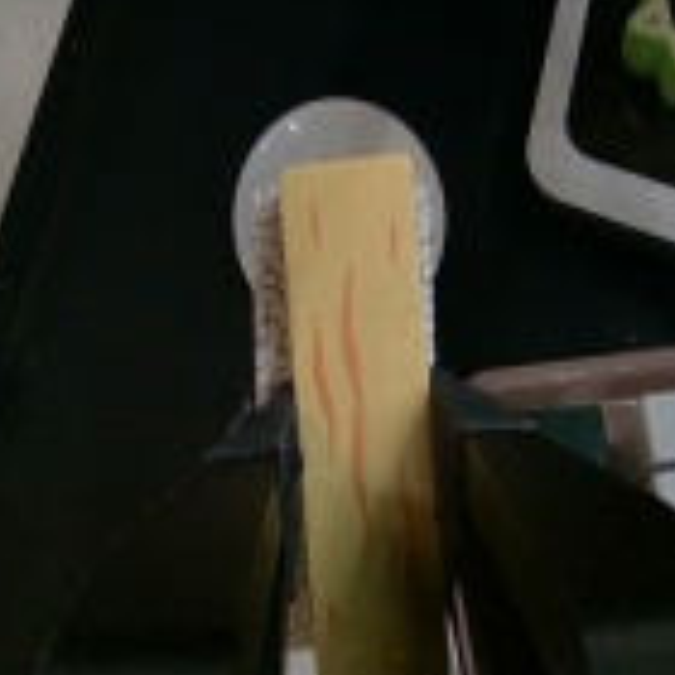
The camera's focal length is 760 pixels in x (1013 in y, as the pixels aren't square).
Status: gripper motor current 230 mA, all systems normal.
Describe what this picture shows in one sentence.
A dark two-fingered gripper is around a long yellow block with reddish streaks, above a pale round-ended object on a black surface, with parts of trays at the right.

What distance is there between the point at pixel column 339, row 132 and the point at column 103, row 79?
It's about 12.4 cm.

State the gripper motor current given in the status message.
The gripper motor current is 230 mA.

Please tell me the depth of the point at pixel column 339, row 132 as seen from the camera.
That's 36.4 cm.

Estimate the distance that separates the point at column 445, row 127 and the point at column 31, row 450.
22.0 cm or so.

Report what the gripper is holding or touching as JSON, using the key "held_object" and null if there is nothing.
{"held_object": "long yellow block with reddish streaks"}

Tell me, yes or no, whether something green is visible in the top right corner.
Yes, something green is there.

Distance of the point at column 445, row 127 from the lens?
36.8 cm or so.

